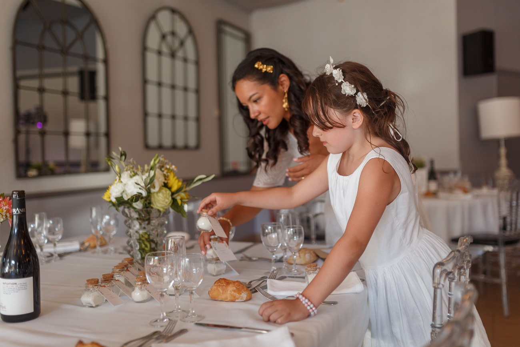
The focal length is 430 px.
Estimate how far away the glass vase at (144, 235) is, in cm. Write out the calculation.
Endpoints: (143, 208), (142, 265)
Actual size ≈ 20.8 cm
Size in the image = √((143 - 142)² + (265 - 208)²) = 57 px
Depth = focal length · actual size / size in the image = 430 · 20.8 / 57 = 156.9 cm
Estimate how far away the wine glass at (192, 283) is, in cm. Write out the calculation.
Endpoints: (192, 253), (192, 322)
Actual size ≈ 16.8 cm
Size in the image = 322 - 253 = 69 px
Depth = focal length · actual size / size in the image = 430 · 16.8 / 69 = 104.7 cm
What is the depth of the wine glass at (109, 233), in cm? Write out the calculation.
Endpoints: (109, 211), (109, 253)
Actual size ≈ 18.2 cm
Size in the image = 253 - 211 = 42 px
Depth = focal length · actual size / size in the image = 430 · 18.2 / 42 = 186.3 cm
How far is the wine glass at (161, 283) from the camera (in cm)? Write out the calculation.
Endpoints: (159, 251), (158, 327)
Actual size ≈ 18.0 cm
Size in the image = √((159 - 158)² + (327 - 251)²) = 76 px
Depth = focal length · actual size / size in the image = 430 · 18.0 / 76 = 101.8 cm
